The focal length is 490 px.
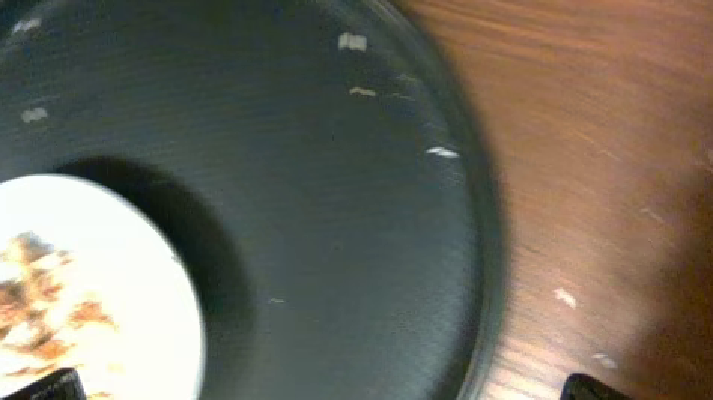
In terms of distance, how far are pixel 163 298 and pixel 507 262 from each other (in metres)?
0.191

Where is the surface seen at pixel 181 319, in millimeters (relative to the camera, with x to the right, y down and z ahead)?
(-102, 69, 273)

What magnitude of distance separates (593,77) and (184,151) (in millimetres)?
214

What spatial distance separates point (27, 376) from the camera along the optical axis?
280 mm

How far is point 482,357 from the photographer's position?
0.816ft

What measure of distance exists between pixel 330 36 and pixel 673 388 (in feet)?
0.803

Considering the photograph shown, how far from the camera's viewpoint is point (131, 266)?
0.275 metres

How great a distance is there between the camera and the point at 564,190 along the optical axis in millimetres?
249

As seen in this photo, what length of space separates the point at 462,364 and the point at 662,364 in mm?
96

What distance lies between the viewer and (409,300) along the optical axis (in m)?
0.260

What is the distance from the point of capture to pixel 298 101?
10.20 inches

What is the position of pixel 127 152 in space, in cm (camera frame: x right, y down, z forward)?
(-13.4, -2.8, 27.6)

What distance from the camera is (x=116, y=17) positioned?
269mm

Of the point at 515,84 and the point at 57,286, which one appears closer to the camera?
the point at 515,84

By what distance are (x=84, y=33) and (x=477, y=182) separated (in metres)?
0.235

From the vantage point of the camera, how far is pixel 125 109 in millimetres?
273

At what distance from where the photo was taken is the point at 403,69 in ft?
0.812

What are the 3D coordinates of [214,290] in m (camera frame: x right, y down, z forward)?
(-0.083, 0.053, 0.276)

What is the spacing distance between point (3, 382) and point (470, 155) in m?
0.315
